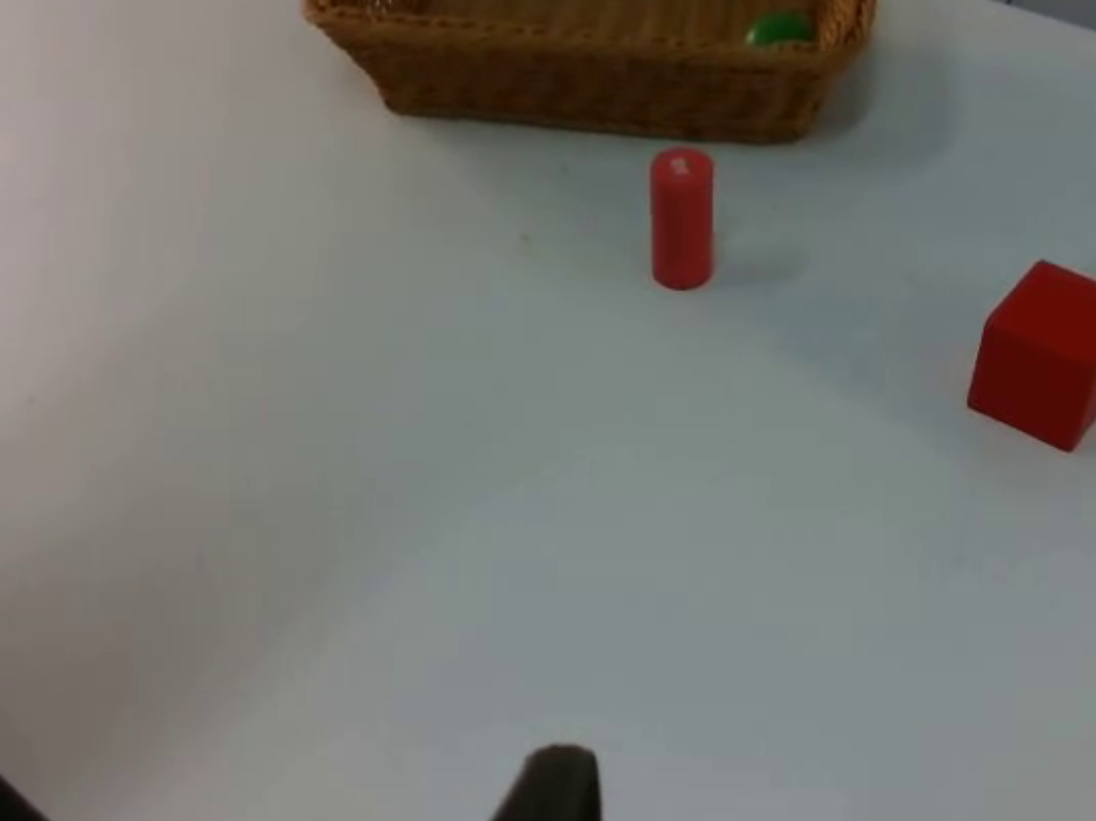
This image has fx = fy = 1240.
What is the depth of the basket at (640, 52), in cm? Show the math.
True size ≈ 25.9 cm
Edges: (351, 56), (853, 56)
Apparent size = 853 - 351 = 502 px
Depth = focal length * true size / apparent size = 1240 * 25.9 / 502 = 64.0 cm
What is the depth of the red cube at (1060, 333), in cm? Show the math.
True size ≈ 6.6 cm
Edges: (1022, 429), (1083, 277)
Apparent size = sqrt((1083 - 1022)^2 + (429 - 277)^2) = 164 px
Depth = focal length * true size / apparent size = 1240 * 6.6 / 164 = 49.9 cm
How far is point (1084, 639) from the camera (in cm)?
46.1
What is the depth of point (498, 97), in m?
0.671
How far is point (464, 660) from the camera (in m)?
0.464
